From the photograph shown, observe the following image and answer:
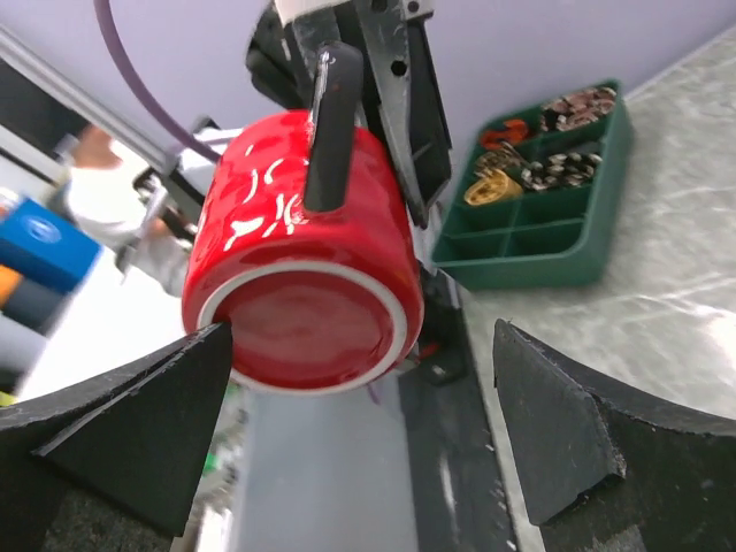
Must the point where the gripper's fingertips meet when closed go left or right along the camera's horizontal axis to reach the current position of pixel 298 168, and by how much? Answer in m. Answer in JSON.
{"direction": "left", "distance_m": 0.022}

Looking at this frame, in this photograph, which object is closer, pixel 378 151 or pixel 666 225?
pixel 378 151

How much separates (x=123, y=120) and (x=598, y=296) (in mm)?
763

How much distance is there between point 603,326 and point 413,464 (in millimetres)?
294

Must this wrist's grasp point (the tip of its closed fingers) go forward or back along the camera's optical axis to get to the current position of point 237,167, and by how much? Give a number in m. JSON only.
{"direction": "forward", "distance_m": 0.020}

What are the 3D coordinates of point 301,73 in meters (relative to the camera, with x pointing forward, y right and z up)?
(0.235, -0.039, 0.105)

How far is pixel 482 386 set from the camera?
592mm

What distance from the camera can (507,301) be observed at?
642 mm

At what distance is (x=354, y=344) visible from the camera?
163 mm

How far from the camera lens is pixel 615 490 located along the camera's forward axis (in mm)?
72

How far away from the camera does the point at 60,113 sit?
788mm

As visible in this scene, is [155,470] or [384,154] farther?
[384,154]

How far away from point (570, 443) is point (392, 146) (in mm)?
141

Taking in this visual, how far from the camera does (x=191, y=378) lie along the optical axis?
11.5 cm

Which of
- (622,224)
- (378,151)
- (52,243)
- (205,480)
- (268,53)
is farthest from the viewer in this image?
(52,243)

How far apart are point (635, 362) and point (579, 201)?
0.724 feet

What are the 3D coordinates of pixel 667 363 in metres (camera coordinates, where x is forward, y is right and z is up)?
(0.458, 0.298, -0.092)

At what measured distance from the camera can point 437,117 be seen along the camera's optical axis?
23.9 cm

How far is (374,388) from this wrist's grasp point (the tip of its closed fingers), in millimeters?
589

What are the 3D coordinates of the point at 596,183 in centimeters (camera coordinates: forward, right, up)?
(54.1, 26.5, 10.9)

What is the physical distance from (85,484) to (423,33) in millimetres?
241

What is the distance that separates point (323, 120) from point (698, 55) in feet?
2.537

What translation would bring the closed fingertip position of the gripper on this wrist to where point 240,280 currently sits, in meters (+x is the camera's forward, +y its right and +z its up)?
(-0.014, -0.035, 0.017)

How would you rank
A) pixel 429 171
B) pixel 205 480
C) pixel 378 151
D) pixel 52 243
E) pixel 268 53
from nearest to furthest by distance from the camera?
1. pixel 378 151
2. pixel 429 171
3. pixel 268 53
4. pixel 205 480
5. pixel 52 243

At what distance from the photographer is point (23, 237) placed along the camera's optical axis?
226.5 centimetres

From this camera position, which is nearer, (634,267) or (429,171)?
(429,171)

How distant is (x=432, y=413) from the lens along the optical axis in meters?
0.614
